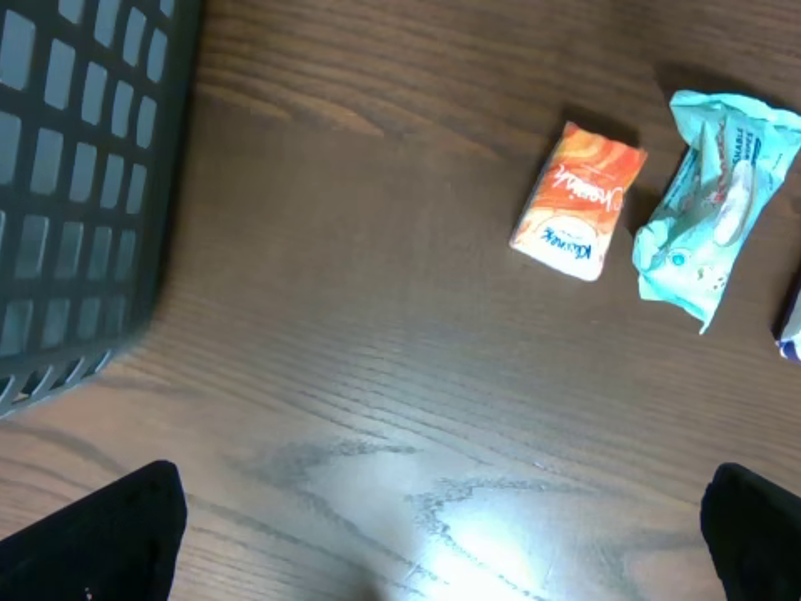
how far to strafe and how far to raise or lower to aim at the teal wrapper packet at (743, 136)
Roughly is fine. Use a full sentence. Lining the jaws up with the teal wrapper packet at (743, 136) requires a translation of 15 cm right and 3 cm up.
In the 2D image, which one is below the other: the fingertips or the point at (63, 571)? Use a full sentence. In the 2D image, the point at (63, 571) is below the fingertips.
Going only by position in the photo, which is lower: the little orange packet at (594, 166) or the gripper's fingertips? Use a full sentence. The gripper's fingertips are lower in the photo.
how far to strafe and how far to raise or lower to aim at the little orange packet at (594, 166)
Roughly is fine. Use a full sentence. Lining the jaws up with the little orange packet at (594, 166) requires a translation of 8 cm right and 1 cm up.
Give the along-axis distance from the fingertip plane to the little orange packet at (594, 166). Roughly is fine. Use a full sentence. The fingertips would draw level with the little orange packet at (594, 166) after a forward move of 22 cm.
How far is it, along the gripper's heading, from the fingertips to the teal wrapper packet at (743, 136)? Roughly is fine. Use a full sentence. Counting only the direction the gripper points, the teal wrapper packet at (743, 136) is ahead of the jaw tips by 21 cm.
